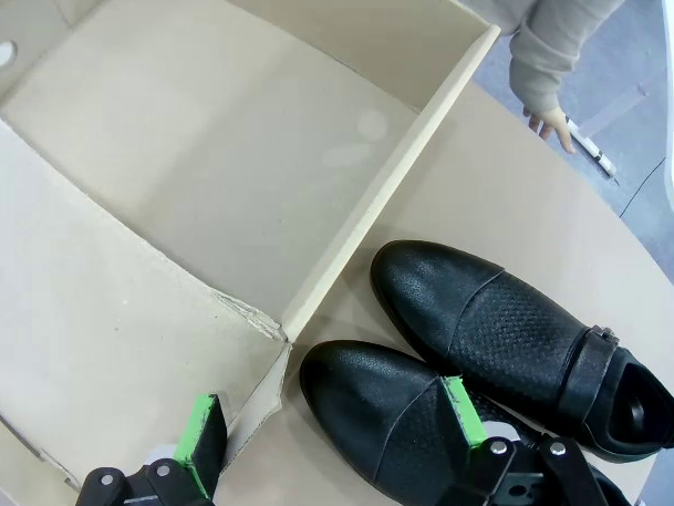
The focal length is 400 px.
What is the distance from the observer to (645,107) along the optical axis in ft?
5.461

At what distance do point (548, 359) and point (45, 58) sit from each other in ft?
1.528

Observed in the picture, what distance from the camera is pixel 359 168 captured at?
0.967ft

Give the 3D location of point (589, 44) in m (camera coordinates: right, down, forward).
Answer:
(1.382, -1.154, 1.696)

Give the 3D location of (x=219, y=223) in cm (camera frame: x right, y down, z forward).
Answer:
(-8.0, -2.1, 26.8)

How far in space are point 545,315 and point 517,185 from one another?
0.424 ft

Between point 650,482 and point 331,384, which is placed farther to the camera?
point 650,482

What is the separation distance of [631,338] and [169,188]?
1.404 ft

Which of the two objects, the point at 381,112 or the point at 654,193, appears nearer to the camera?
the point at 381,112

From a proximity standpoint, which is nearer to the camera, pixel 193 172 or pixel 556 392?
pixel 556 392

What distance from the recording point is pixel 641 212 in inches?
58.15

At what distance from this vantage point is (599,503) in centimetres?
6.4

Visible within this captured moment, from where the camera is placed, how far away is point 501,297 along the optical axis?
0.243 m

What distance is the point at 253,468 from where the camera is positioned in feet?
0.781

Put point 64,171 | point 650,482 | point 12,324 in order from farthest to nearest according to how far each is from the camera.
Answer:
point 650,482
point 64,171
point 12,324

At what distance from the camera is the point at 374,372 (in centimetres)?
22.8

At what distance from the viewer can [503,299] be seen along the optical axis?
0.242m

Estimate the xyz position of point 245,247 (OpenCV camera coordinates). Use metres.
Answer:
(-0.062, -0.004, 0.268)

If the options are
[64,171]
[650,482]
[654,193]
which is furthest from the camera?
[654,193]

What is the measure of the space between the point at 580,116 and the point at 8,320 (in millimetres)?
1983

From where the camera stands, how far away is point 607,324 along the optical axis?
1.017 ft

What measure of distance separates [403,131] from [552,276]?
0.174 meters

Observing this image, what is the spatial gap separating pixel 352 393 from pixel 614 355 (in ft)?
0.541
